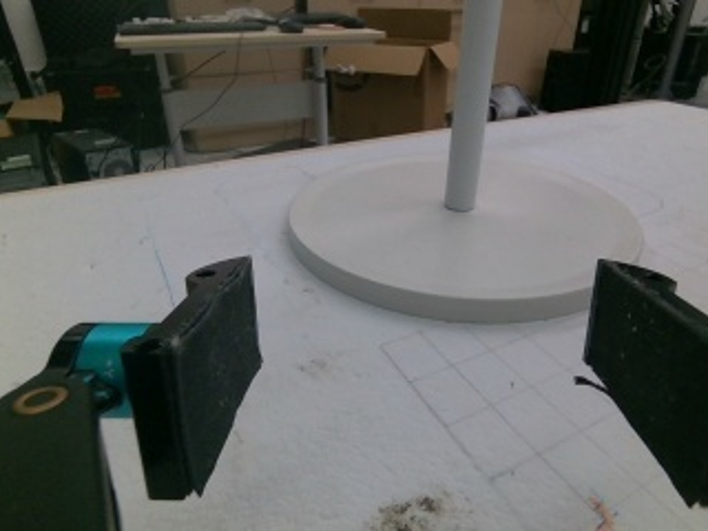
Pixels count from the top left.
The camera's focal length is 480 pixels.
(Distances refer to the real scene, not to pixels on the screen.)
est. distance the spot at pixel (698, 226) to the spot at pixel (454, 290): 19.3 centimeters.
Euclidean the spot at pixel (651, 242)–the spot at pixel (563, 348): 12.9 centimeters.
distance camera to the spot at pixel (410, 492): 14.1 centimeters.
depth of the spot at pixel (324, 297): 23.0 centimeters.
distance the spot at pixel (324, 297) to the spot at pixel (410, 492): 10.8 centimeters.
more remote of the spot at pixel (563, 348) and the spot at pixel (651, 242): The spot at pixel (651, 242).
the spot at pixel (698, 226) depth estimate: 29.1 centimeters.
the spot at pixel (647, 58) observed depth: 311.0 centimeters.
